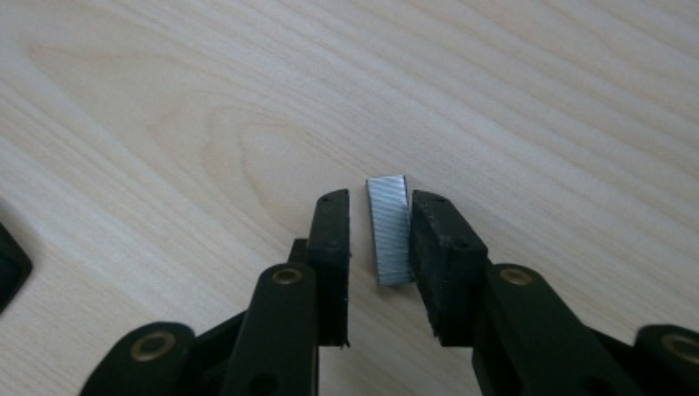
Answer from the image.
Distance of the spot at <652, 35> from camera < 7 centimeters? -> no
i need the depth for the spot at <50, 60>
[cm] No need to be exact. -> 13 centimeters
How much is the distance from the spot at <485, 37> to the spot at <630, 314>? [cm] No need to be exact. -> 11 centimeters
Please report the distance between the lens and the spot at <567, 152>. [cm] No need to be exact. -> 12 centimeters
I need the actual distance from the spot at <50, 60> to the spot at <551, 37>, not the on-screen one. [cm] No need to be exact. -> 19 centimeters
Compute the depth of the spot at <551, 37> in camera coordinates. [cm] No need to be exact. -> 13 centimeters
